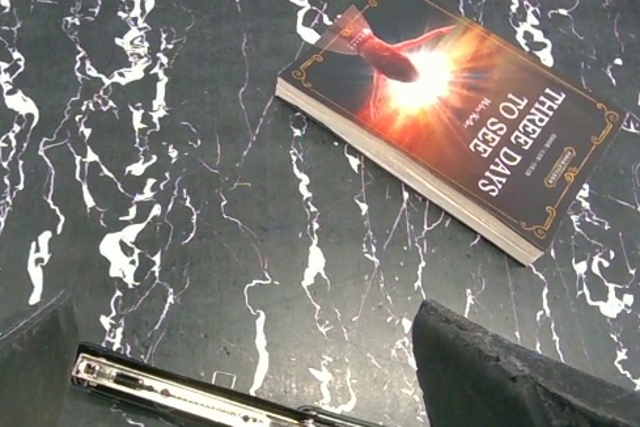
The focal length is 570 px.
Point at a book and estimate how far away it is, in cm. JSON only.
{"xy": [454, 110], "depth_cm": 39.4}
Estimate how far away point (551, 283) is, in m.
0.363
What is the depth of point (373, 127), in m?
0.379
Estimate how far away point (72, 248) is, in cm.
36.8
